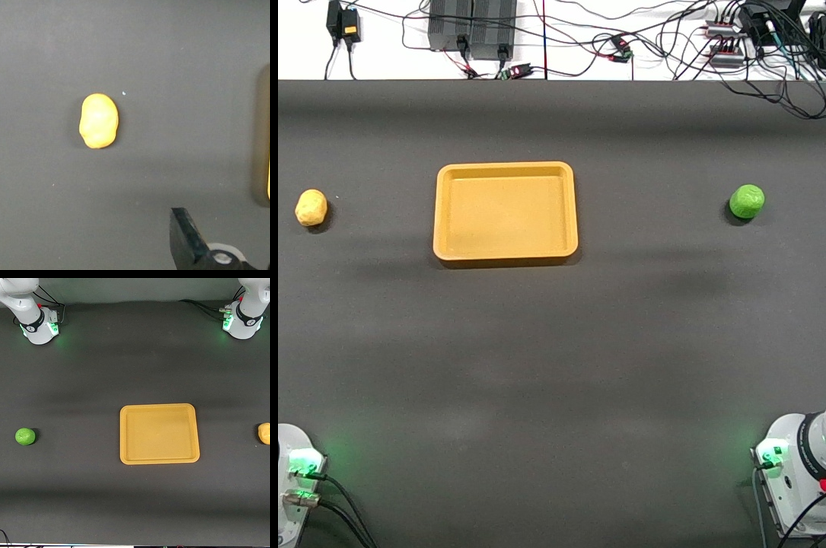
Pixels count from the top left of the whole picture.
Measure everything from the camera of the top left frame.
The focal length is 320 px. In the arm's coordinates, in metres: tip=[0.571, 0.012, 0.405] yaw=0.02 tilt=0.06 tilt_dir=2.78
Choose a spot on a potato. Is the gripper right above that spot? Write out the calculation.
Potato: pixel (98, 121)
Spot straight below the gripper: (105, 133)
Offset right in the image ≈ -0.011 m
Offset up in the image ≈ 0.020 m
Image right, in the arm's axes = (cos(yaw), sin(yaw)) = (cos(0.02), sin(0.02)) = (1.000, 0.020)
Image up, in the arm's axes = (-sin(yaw), cos(yaw)) = (-0.020, 1.000)
Move = offset right · image right + offset up · image up = -0.011 · (1.000, 0.020) + 0.020 · (-0.020, 1.000) = (-0.011, 0.020) m
Goal = tip + move = (0.571, 0.012) + (-0.011, 0.020) = (0.560, 0.032) m
Distance to move = √((-0.011)² + 0.020²) = 0.023 m
Lined up (within 0.02 m)? 0.023 ≥ 0.02, so no
